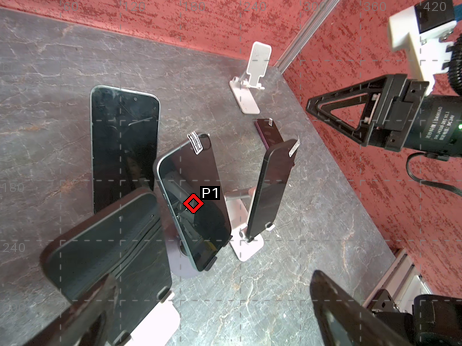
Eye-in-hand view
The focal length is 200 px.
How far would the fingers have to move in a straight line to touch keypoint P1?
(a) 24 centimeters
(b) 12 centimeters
b
